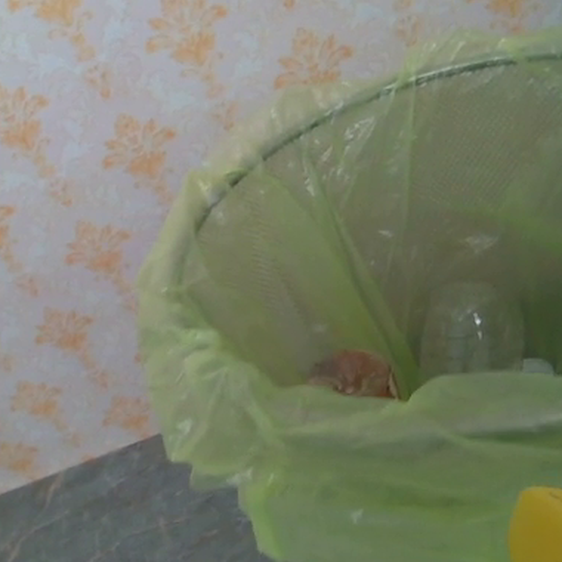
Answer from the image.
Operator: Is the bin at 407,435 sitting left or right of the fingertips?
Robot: Right.
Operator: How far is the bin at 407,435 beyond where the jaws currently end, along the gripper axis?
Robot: Approx. 63mm.
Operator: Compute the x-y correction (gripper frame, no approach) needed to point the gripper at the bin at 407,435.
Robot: Right 54mm, down 36mm.
